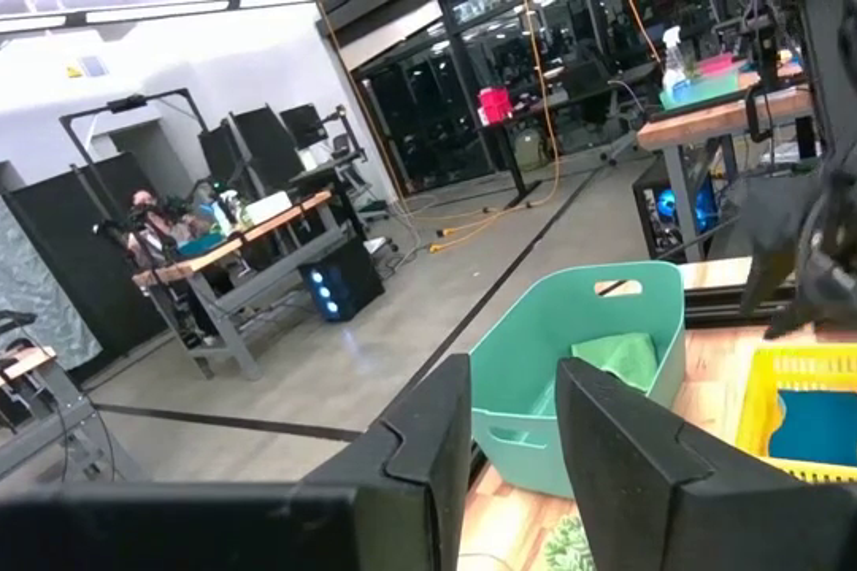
[request] Please estimate how far the blue sponge lies ahead of the gripper tips along its pointing axis. A rough figure will do.
[reply] About 271 mm along the axis.
[request] How do I reposition the tool tip sideways and up or down so it's aimed at the blue sponge? A rough figure will do.
[reply] Shift 288 mm right and 205 mm down.
